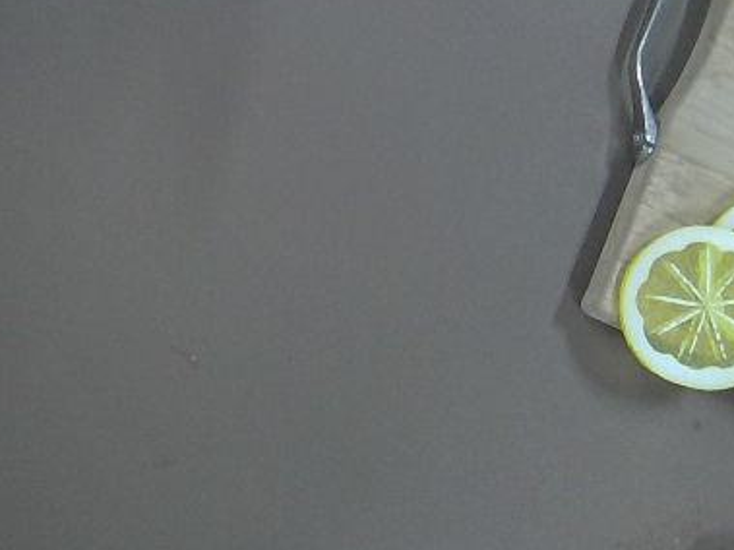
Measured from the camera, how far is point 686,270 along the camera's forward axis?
331 millimetres

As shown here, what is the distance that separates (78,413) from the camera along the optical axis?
0.31 meters

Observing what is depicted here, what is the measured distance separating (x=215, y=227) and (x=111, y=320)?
0.05 metres

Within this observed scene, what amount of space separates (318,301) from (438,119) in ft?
0.27

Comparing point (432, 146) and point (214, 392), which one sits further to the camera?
point (432, 146)

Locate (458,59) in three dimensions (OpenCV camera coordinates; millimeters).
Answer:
(34, -81, 345)

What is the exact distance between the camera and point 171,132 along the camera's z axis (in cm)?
32.2

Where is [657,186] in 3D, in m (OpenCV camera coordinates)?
(0.104, -0.032, 0.339)

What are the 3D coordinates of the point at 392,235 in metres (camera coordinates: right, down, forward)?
(0.009, -0.015, 0.335)

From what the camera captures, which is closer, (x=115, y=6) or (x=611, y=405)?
(x=115, y=6)

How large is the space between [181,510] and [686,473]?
0.19m

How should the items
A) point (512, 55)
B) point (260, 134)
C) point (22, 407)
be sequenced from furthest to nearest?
point (512, 55) > point (260, 134) > point (22, 407)

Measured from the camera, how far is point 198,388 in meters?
0.32

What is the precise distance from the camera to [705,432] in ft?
1.16

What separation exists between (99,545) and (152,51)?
0.582 feet

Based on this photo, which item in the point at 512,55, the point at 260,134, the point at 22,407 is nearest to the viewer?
the point at 22,407

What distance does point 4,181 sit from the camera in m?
0.31

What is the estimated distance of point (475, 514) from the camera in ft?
1.09

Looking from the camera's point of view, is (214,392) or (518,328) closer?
(214,392)

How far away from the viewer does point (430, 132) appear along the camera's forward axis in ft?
1.12

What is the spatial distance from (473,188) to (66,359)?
6.35 inches

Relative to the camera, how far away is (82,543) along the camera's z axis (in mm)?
305

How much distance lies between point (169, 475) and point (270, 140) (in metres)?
0.13
